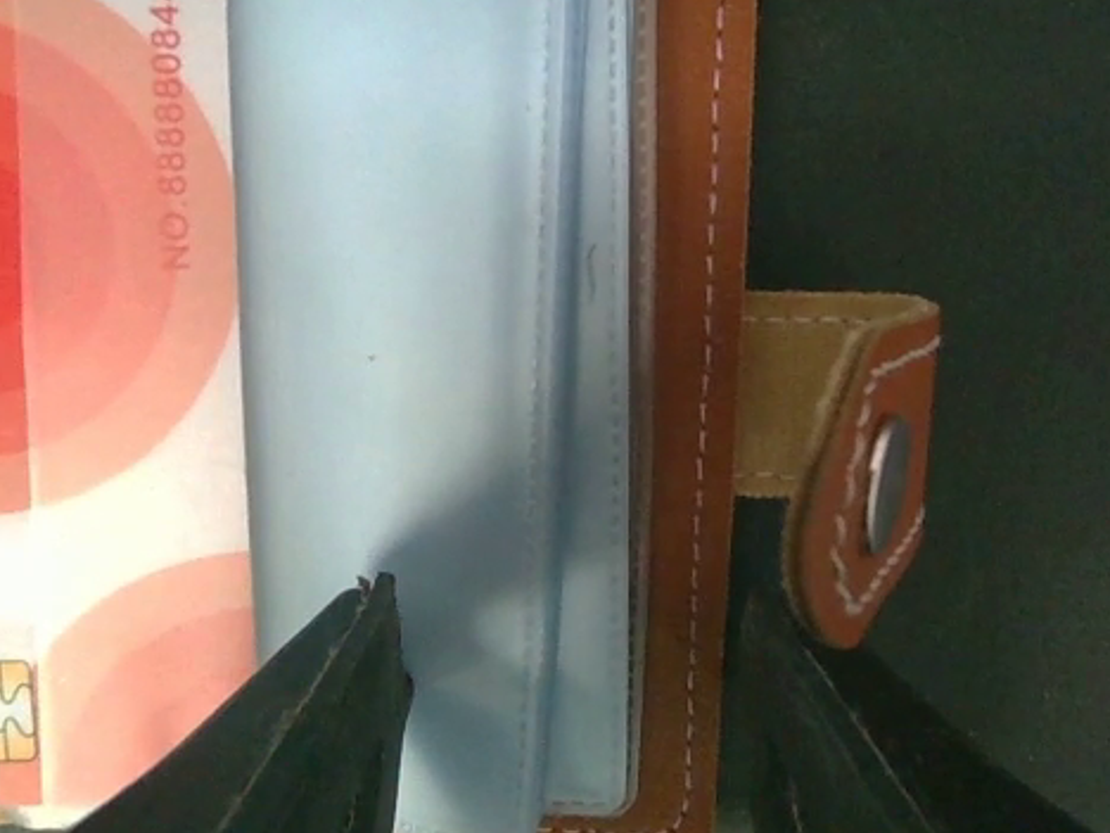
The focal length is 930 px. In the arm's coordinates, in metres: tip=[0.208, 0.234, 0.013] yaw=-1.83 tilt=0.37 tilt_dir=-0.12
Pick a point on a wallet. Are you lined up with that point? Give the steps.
Wallet: at (722, 392)
Where the gripper would land: (572, 637)
Gap right in the picture ≈ 0.015 m
Gap up in the picture ≈ 0.026 m
Picture right, in the arm's axes = (cos(yaw), sin(yaw)) = (cos(-1.83), sin(-1.83)) = (-0.256, -0.967)
Picture up, in the arm's axes = (-sin(yaw), cos(yaw)) = (0.967, -0.256)
Move = gap right × picture right + gap up × picture up = 0.015 × (-0.256, -0.967) + 0.026 × (0.967, -0.256) = (0.021, -0.021) m
New position = tip + move = (0.208, 0.234) + (0.021, -0.021) = (0.229, 0.213) m
Length of the move = √(0.021² + (-0.021)²) = 0.030 m
Lined up (within 0.02 m)? 0.030 ≥ 0.02, so no
